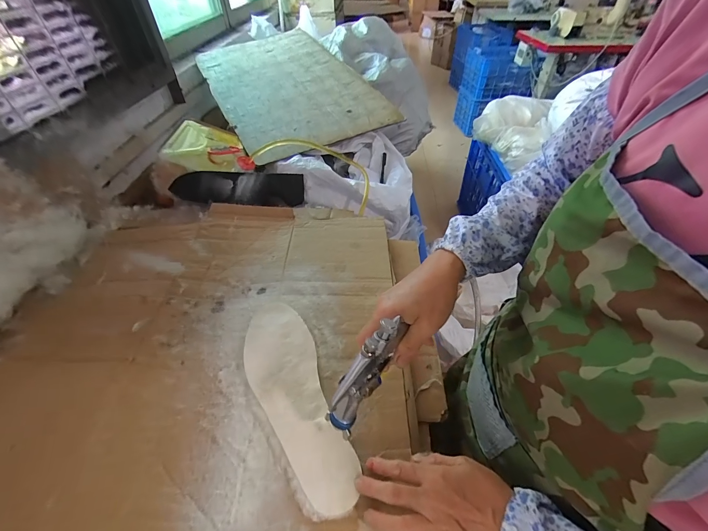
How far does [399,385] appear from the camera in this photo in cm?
42.3

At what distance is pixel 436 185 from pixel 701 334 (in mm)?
2047

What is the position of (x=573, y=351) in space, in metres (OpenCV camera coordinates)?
(0.153, 0.060, 0.218)

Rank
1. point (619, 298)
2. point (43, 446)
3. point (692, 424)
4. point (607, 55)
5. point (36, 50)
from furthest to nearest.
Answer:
point (607, 55) → point (36, 50) → point (43, 446) → point (619, 298) → point (692, 424)

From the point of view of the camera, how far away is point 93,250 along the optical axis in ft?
1.910

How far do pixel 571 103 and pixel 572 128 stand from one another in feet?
3.711

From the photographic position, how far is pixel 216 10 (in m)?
1.327

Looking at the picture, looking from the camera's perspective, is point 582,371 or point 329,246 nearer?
point 582,371

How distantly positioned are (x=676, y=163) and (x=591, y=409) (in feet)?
0.495

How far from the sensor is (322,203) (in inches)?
31.84

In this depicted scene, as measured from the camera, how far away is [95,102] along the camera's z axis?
0.717 metres

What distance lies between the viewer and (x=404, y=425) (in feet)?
1.287

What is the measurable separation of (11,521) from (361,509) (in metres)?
0.351

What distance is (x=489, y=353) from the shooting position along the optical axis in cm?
37.6

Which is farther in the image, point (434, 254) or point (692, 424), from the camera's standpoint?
point (434, 254)

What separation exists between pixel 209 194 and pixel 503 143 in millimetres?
1216

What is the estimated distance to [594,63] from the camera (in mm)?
1951

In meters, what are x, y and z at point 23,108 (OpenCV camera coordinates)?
(-0.623, -0.295, 0.588)

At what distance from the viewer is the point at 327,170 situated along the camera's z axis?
2.607ft

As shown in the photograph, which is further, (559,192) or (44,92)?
(44,92)

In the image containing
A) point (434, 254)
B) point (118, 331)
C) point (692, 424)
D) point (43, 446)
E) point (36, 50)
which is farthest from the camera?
point (36, 50)

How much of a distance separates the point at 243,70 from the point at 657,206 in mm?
1241

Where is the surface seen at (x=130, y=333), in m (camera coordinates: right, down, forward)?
(-0.331, 0.100, 0.462)
